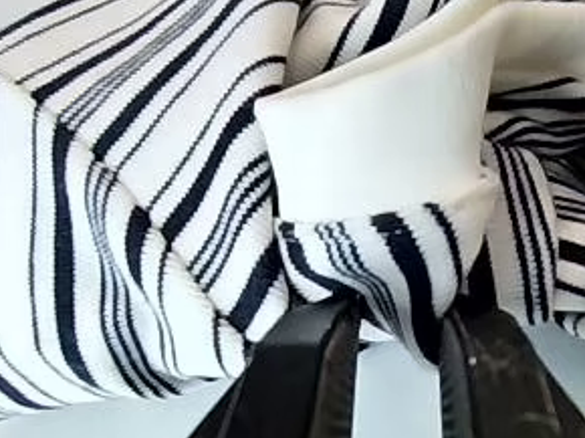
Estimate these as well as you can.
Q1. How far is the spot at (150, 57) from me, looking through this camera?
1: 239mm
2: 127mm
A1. 2

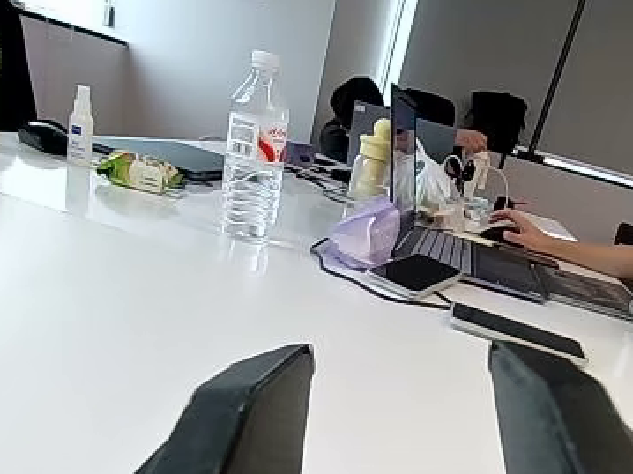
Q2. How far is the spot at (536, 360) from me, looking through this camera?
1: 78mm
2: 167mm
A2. 1

